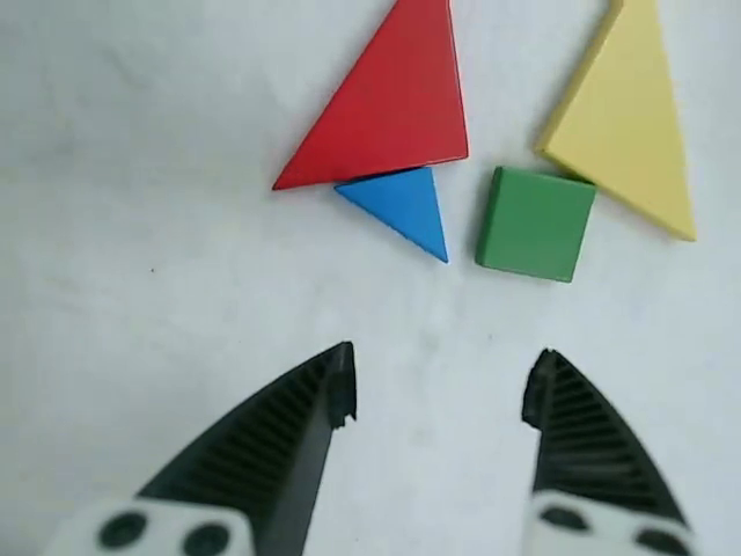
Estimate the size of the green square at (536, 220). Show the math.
True span ≈ 3.7 cm
Endpoints: (525, 274), (546, 175)
Span in pixels = sqrt((546 - 525)^2 + (274 - 175)^2) = 101 px
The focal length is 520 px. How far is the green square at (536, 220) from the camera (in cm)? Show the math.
Distance from the camera = focal length * true span / span in pixels = 520 * 3.7 / 101 = 19.0 cm
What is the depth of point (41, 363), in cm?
19.2
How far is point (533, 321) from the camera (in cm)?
20.4
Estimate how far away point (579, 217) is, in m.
0.195
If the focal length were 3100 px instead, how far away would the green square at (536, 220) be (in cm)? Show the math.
Distance from the camera = focal length * true span / span in pixels = 3100 * 3.7 / 101 = 113.6 cm
